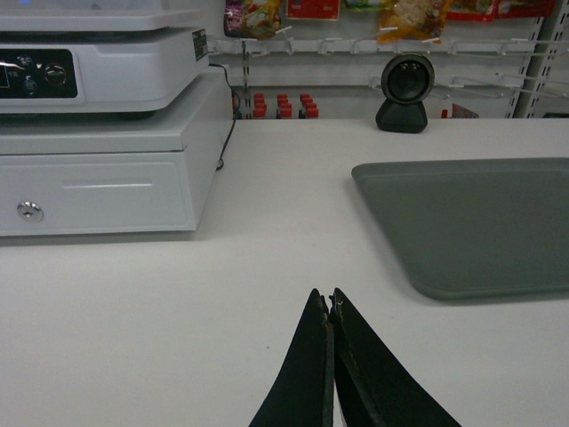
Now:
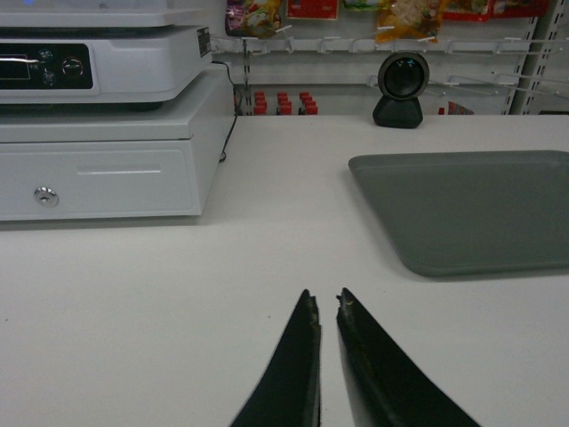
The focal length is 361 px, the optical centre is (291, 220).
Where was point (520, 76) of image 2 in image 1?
[525, 77]
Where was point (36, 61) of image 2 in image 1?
[16, 68]
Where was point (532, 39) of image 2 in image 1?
[537, 40]
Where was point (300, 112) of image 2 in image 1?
[300, 115]
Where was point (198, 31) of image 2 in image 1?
[193, 34]
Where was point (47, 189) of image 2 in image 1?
[31, 204]
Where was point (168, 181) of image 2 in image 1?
[160, 194]
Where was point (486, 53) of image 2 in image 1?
[491, 54]
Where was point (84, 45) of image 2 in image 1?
[68, 51]
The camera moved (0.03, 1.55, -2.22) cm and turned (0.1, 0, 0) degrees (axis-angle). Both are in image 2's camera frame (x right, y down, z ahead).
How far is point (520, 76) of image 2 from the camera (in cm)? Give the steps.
Same point in image 1: (525, 77)
Lens distortion: small
Without the rotation = (525, 77) rotated by (-0.1, 0, 0) degrees = (525, 78)
Disparity in x = 525 - 520 = 5 px, too small to triangulate
Depth by eye ≈ 119.1 cm
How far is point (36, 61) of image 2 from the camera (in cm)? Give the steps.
Same point in image 1: (16, 68)
Lens distortion: small
Without the rotation = (16, 68) rotated by (-0.1, 0, 0) degrees = (16, 69)
Disparity in x = 16 - 36 = -20 px
Pixels from centre = 16 - 291 = -275 px
Depth = (focal length * move right - pixels from centre * move ahead) / disparity = (361 * 0.03 - (-275) * (-2.22)) / (-20) = (10.83 - 610.5) / (-20) = -599.67 / (-20) = 30.0 cm
